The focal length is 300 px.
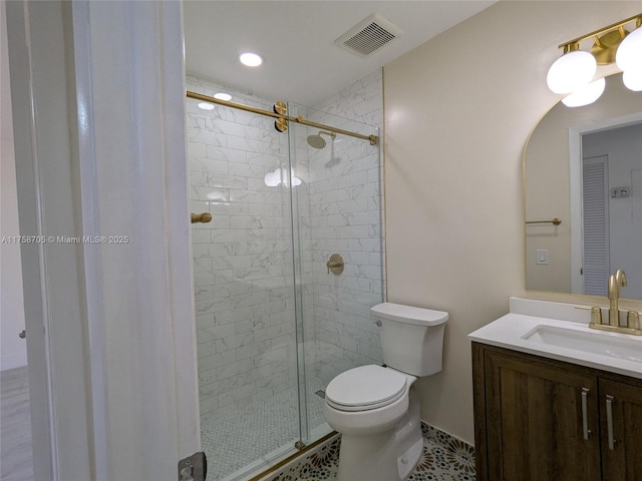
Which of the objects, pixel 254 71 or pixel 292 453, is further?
pixel 254 71

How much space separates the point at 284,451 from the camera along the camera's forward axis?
1.78 meters

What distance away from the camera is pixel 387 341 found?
1.95 meters

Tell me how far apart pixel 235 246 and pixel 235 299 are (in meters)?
0.40

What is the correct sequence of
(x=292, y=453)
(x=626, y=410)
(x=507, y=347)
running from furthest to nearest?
(x=292, y=453) → (x=507, y=347) → (x=626, y=410)

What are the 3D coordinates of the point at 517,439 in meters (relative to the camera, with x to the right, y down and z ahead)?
(0.78, 0.79, 1.21)

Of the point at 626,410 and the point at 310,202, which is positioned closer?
the point at 626,410

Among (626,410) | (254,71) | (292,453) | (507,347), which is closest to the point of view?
(626,410)

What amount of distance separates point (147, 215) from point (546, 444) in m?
1.53

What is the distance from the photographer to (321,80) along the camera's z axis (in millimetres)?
2365

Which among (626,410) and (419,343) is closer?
(626,410)

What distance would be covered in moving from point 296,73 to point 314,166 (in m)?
0.70

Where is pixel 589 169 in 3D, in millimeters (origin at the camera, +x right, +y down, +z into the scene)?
(1252, -330, 1410)

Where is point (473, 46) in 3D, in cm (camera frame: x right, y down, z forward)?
(88, -112, 174)

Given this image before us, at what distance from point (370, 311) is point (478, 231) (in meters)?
0.92

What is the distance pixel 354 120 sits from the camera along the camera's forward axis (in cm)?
235

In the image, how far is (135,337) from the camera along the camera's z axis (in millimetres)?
368

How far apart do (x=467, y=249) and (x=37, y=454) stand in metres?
1.88

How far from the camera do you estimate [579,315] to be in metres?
1.41

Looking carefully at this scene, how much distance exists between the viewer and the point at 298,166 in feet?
7.18

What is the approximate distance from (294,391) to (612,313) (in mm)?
1800

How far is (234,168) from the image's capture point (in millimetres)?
2332

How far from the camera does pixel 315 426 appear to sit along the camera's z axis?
6.48 ft
